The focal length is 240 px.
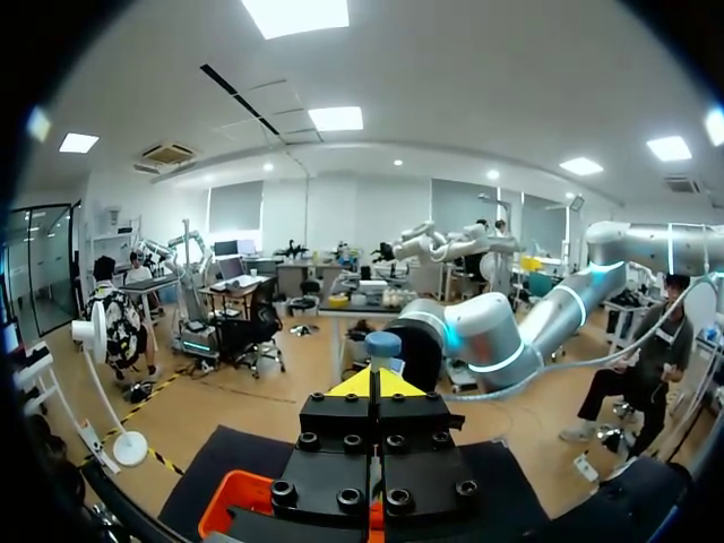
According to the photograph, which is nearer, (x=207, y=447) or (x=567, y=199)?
(x=207, y=447)

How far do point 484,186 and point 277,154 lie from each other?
425.3cm

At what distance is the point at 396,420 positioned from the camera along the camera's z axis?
0.239ft

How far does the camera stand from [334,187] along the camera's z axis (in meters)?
4.59

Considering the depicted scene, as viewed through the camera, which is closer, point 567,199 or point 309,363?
point 309,363

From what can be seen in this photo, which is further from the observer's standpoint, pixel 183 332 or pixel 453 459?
pixel 183 332

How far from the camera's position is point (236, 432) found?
41.4 centimetres

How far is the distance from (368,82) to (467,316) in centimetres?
224.6

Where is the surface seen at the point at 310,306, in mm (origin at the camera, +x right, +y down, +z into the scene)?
(-765, 275, 2868)

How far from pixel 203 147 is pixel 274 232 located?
8.292ft

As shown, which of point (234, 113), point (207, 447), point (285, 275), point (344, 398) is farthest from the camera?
point (285, 275)

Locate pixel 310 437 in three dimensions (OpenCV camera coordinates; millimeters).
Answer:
(-21, 52, 68)

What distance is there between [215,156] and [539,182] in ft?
19.47

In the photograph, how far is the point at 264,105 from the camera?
180.5cm

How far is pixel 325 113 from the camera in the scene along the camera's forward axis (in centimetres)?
213.3

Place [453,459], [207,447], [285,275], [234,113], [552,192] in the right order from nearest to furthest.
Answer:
1. [453,459]
2. [207,447]
3. [234,113]
4. [285,275]
5. [552,192]

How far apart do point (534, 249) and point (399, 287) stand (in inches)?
181.62

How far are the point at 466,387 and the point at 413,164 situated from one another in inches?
142.67

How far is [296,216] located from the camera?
4.72m

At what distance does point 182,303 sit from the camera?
3.14m

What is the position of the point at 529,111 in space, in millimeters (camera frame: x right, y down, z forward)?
(1595, -1753, 1566)

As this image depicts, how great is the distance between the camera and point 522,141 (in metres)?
2.34

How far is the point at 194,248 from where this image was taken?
2.63 meters
